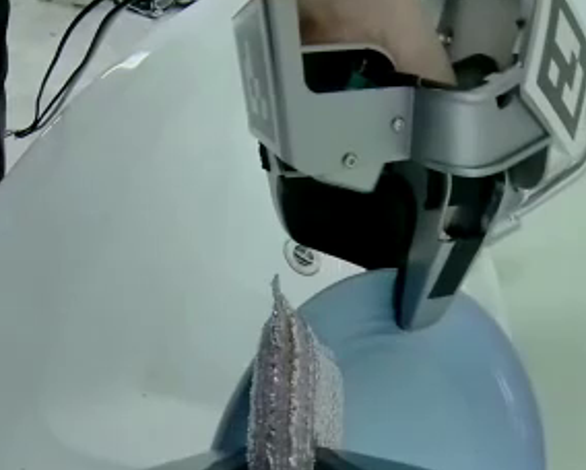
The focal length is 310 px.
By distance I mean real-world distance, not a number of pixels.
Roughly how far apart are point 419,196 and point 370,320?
0.07 meters

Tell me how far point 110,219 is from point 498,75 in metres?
0.30

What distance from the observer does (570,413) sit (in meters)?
0.31

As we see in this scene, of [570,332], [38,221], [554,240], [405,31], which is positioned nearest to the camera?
[405,31]

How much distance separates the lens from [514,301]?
0.48 m

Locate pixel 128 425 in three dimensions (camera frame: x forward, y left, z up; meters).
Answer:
(0.212, 0.140, -0.156)

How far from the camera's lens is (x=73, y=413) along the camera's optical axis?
0.617 feet

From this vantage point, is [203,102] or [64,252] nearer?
[64,252]

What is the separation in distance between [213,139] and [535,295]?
56.1cm

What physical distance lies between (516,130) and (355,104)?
59 millimetres

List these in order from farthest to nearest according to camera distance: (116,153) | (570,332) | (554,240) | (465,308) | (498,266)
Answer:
(498,266) → (554,240) → (570,332) → (116,153) → (465,308)

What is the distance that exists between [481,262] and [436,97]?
388 millimetres

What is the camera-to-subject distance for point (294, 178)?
159mm

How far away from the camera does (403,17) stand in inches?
4.18

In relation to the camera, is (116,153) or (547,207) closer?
(116,153)

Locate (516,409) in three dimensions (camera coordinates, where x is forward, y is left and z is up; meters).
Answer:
(0.175, -0.166, -0.120)

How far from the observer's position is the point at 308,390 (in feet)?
0.31

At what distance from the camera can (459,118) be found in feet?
0.32

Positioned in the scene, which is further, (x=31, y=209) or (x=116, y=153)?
(x=116, y=153)

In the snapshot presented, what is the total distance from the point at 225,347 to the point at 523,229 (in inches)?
22.85

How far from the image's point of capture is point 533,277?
18.54 inches

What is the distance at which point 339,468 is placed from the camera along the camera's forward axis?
0.07m

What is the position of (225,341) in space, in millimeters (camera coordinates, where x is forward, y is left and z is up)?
(309, 71, -111)
